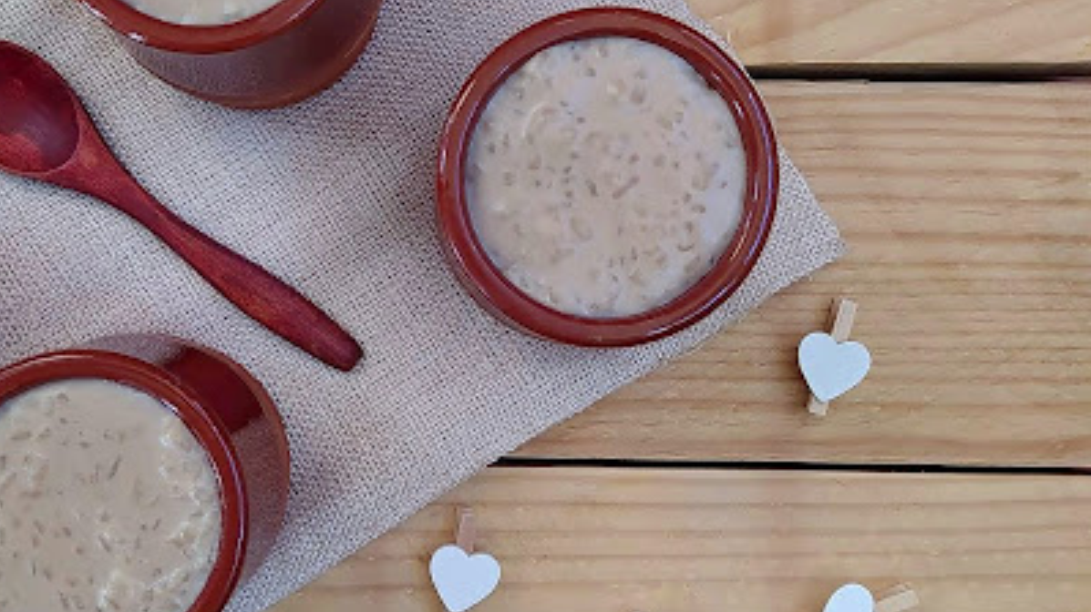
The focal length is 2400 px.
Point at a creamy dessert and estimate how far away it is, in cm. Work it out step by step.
Pixel: (605, 176)
Edge pixels: (529, 293), (682, 58)
Size in pixels = √((682 - 529)² + (293 - 58)²) = 280 px
Actual size ≈ 6.3 cm
Distance = focal length × actual size / size in pixels = 2400 × 6.3 / 280 = 54.0 cm
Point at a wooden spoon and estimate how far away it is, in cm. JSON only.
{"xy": [77, 159], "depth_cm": 58.9}
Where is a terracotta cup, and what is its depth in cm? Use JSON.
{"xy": [274, 31], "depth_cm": 52.1}
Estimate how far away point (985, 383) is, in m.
0.600
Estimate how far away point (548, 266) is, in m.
0.537
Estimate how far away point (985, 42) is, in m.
0.602
